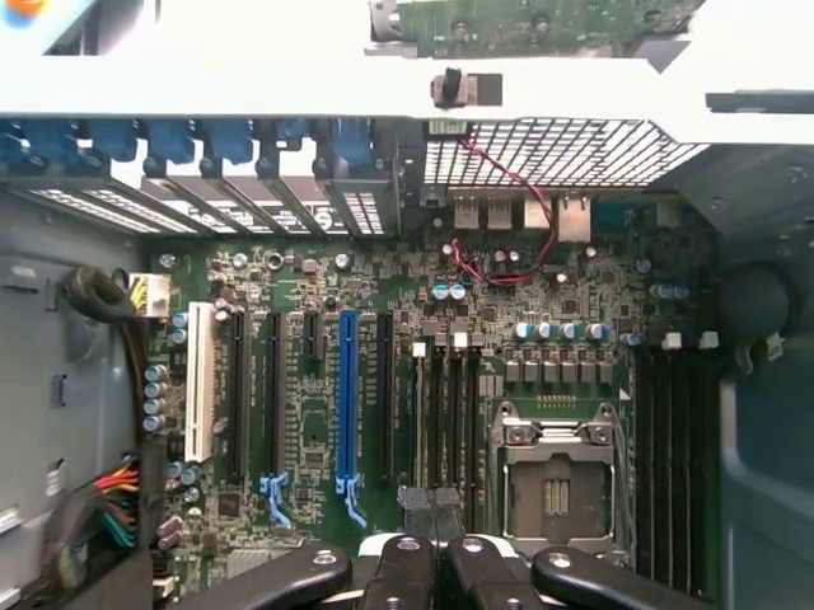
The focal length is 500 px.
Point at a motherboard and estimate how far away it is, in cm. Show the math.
Location: (332, 375)
Edge pixels: (146, 412), (636, 381)
Apparent size = √((636 − 146)² + (412 − 381)²) = 491 px
Real size ≈ 27.4 cm
Depth = focal length × real size / apparent size = 500 × 27.4 / 491 = 27.9 cm
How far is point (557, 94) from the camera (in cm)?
13.6
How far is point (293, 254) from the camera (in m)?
0.287
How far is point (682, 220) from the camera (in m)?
0.285
